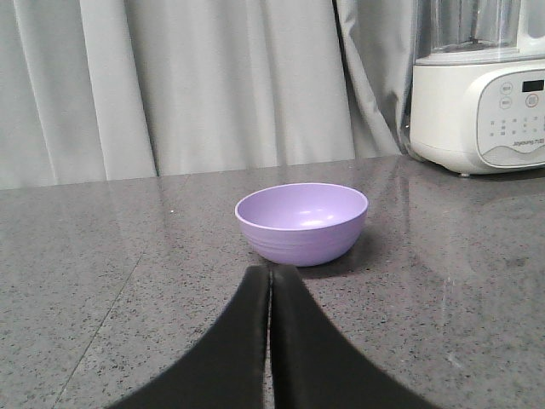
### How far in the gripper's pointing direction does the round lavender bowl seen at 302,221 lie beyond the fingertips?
The round lavender bowl seen at 302,221 is 33.6 cm ahead.

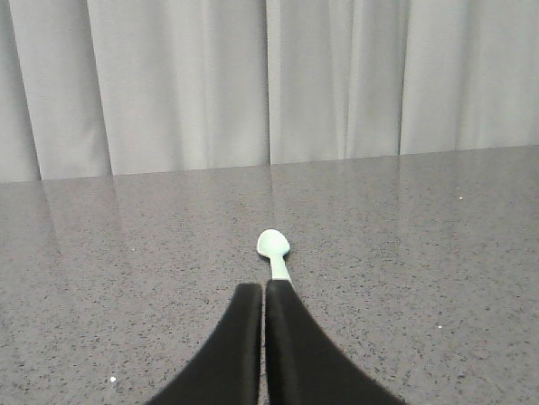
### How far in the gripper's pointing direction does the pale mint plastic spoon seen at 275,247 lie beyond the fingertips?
The pale mint plastic spoon seen at 275,247 is 28.9 cm ahead.

